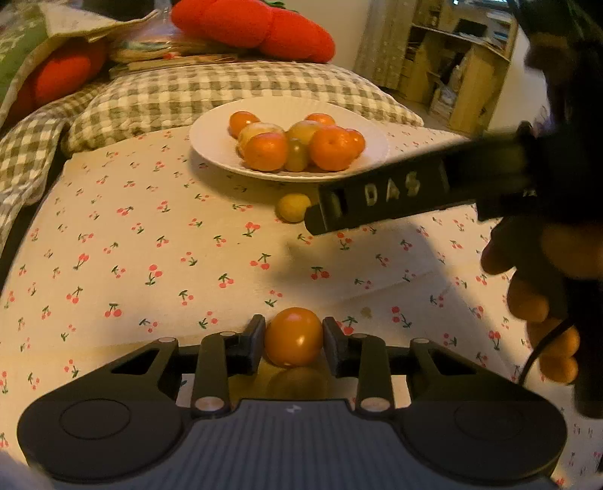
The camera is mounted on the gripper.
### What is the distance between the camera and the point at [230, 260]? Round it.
About 21 centimeters

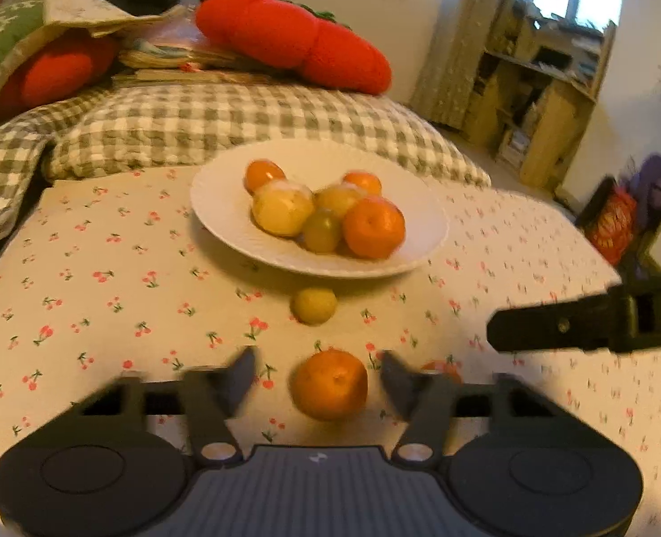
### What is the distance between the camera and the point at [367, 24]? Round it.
About 182 centimeters

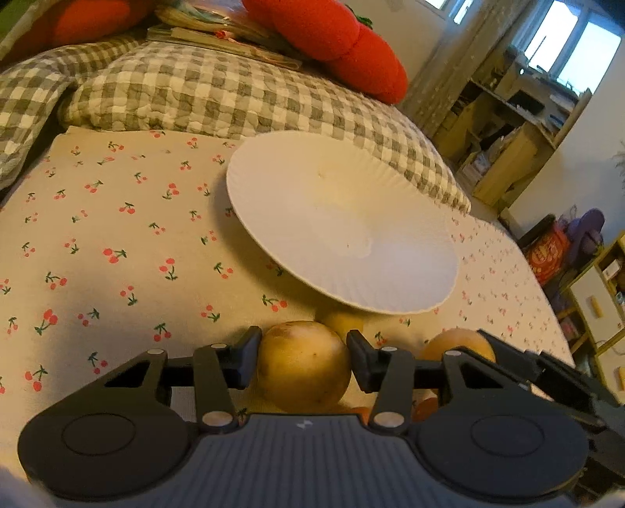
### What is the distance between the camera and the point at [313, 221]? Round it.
About 25 centimeters

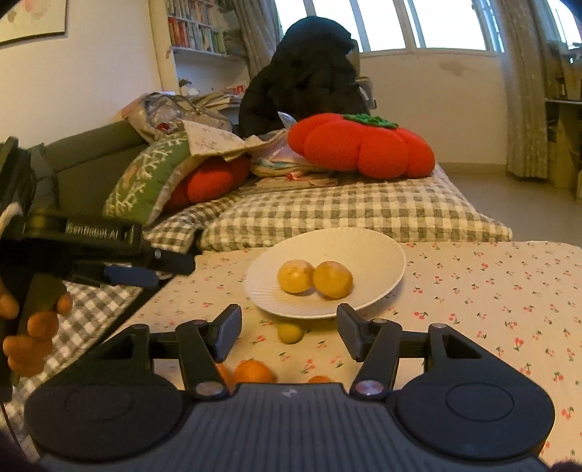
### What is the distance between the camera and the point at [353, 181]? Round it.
About 58 centimeters

